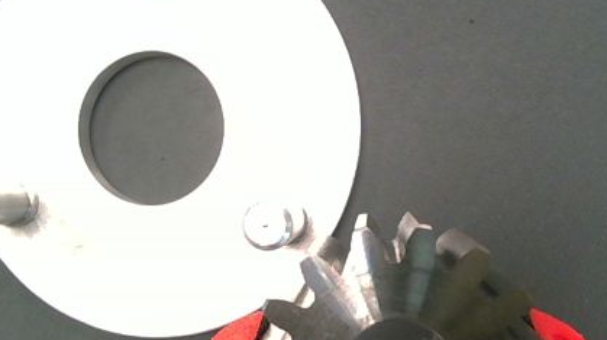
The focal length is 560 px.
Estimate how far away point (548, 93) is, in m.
0.174
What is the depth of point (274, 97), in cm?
17.4
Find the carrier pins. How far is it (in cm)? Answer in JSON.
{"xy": [268, 224], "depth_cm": 15.1}
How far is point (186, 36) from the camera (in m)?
0.176
